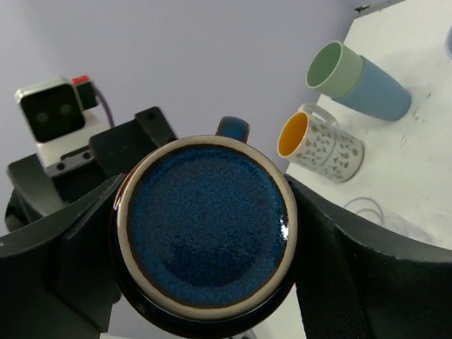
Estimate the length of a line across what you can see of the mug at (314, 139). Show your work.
Real size ≈ 14.1 cm
Edge pixels: (286, 123), (360, 165)
Size in the image = sqrt((360 - 286)^2 + (165 - 123)^2) = 85 px
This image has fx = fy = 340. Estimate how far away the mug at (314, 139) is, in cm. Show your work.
Distance from the camera = focal length * real size / size in the image = 340 * 14.1 / 85 = 56.4 cm
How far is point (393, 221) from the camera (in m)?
0.39
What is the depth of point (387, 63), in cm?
61.8
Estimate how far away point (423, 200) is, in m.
0.43
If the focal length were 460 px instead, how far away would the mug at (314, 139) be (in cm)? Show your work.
Distance from the camera = focal length * real size / size in the image = 460 * 14.1 / 85 = 76.3 cm
